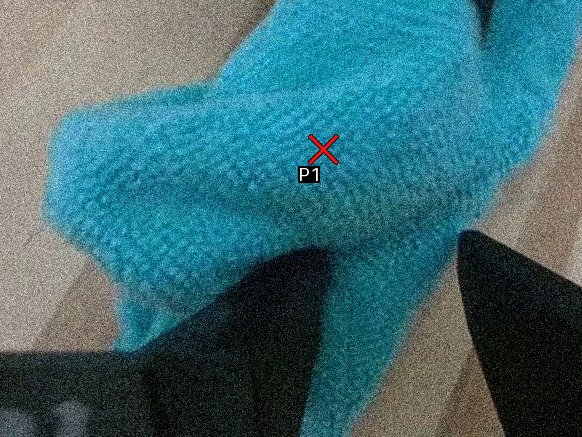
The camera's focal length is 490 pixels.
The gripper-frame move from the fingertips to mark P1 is 1.3cm to the left, 2.9cm up and 1.5cm back.
